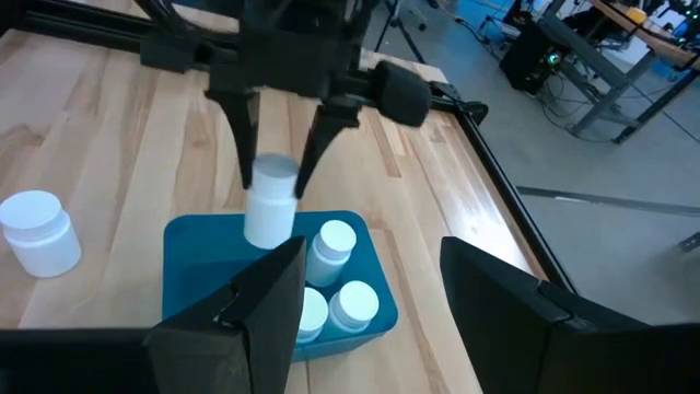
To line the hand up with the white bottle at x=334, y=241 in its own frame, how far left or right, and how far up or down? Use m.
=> Go 0.024 m left and 0.100 m down.
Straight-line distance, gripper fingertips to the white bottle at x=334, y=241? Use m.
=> I'd put it at 0.224 m.
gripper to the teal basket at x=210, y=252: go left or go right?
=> The answer is left.
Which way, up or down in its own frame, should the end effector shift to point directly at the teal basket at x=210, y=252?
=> The gripper should go down.
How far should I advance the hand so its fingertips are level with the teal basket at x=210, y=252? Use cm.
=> 20.6 cm ahead.
